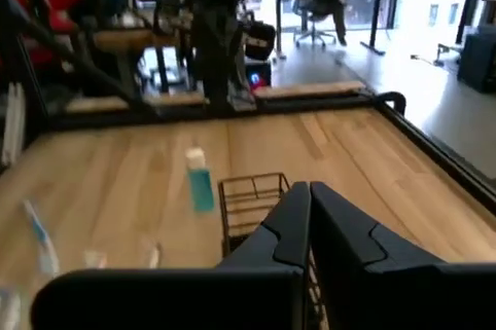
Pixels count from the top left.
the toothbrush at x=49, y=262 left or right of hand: Left
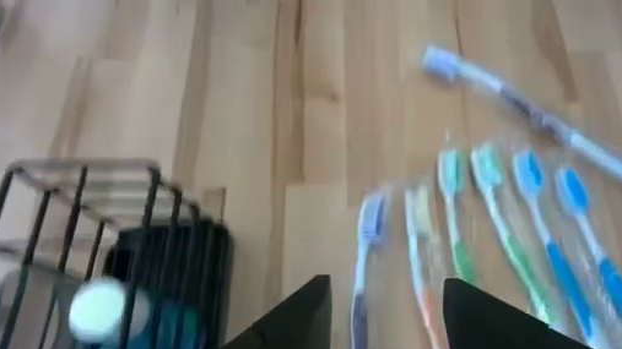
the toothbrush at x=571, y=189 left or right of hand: Right
